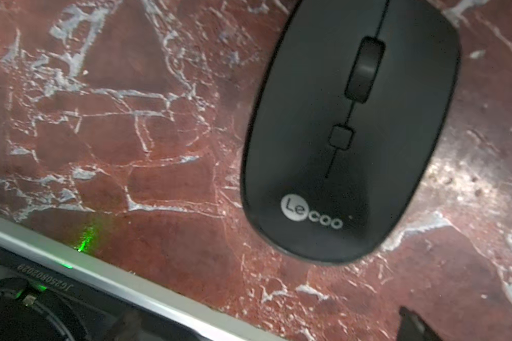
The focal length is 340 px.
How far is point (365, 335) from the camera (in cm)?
16.4
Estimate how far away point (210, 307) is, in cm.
18.1
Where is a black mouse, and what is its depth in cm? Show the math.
Location: (358, 84)
Edge pixels: (260, 88), (432, 151)
Size in pixels = √((432 - 260)² + (151 - 88)²) = 183 px
Real size ≈ 5.4 cm
Distance from the camera = focal length · real size / size in pixels = 340 · 5.4 / 183 = 10.0 cm
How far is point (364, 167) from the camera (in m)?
0.10
